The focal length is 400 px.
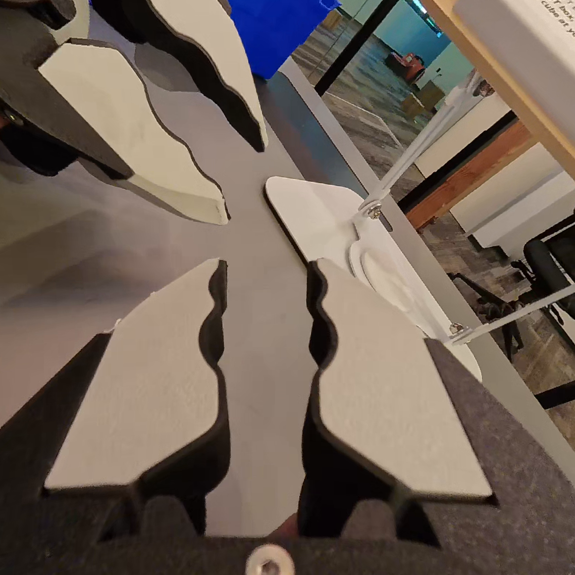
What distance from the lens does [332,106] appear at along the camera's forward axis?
335.3 centimetres

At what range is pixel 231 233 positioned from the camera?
0.838 ft

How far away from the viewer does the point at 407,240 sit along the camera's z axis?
461 mm

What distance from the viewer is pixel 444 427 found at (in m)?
0.073

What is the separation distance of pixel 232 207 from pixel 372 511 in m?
0.236

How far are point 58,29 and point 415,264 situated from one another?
37.8cm

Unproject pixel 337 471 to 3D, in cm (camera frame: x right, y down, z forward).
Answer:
(0.9, 3.2, 7.0)

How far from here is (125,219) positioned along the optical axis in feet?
0.664

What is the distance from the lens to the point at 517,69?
0.233 meters

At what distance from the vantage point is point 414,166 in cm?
405.3

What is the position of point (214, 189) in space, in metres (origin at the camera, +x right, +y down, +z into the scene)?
(-0.032, -0.042, 0.172)

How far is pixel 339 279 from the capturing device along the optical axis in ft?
0.378

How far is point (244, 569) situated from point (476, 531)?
0.034 meters

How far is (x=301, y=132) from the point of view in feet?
1.448

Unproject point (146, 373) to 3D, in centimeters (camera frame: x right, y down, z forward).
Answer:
(-2.9, 1.8, 8.0)
